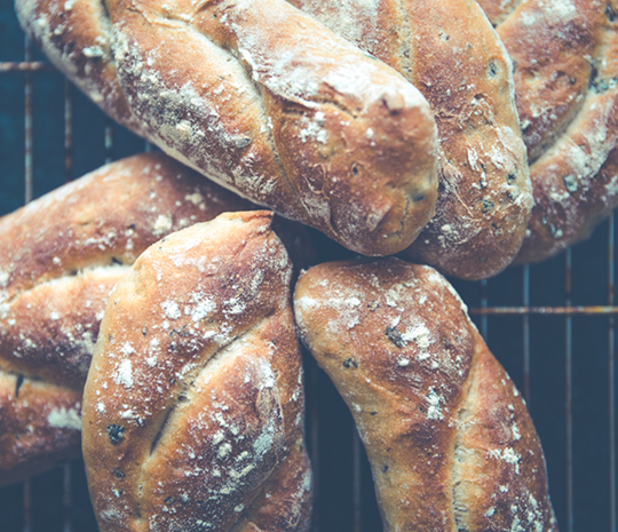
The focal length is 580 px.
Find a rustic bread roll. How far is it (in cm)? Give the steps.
Pixel: (425, 398)
Opposite edges: (333, 263), (521, 531)
Apparent size = sqrt((521 - 333)**2 + (531 - 263)**2) = 327 px
Physical size ~ 16.5 cm
Depth = focal length * physical size / apparent size = 580 * 16.5 / 327 = 29.3 cm
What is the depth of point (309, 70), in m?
0.261
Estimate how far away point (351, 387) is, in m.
0.294
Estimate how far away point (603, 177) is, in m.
0.328
